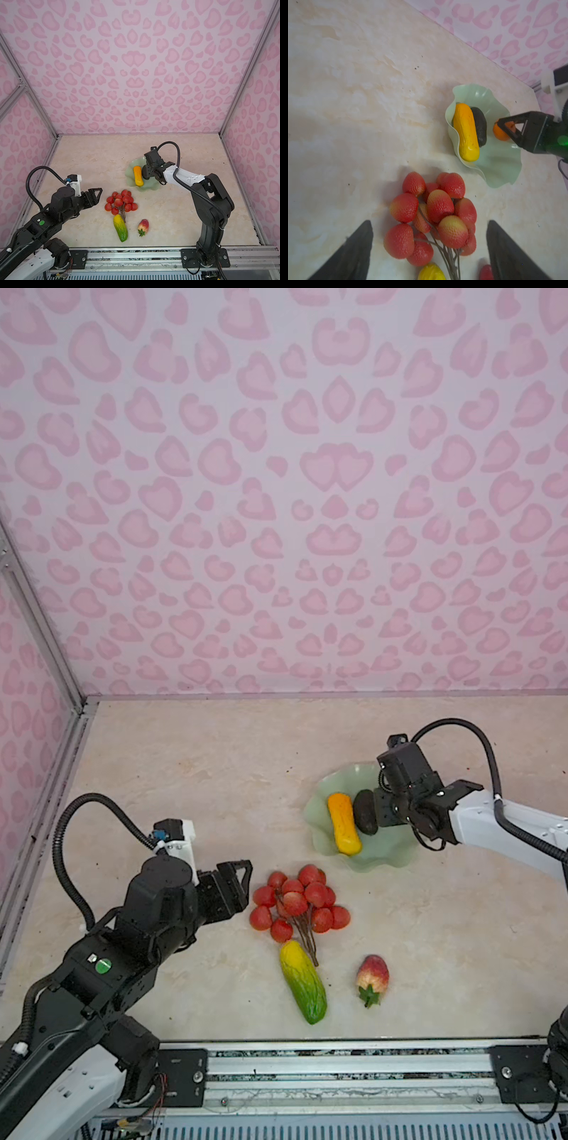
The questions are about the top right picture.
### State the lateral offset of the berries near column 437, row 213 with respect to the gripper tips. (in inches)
right 0.6

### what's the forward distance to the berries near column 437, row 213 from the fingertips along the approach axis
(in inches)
3.4

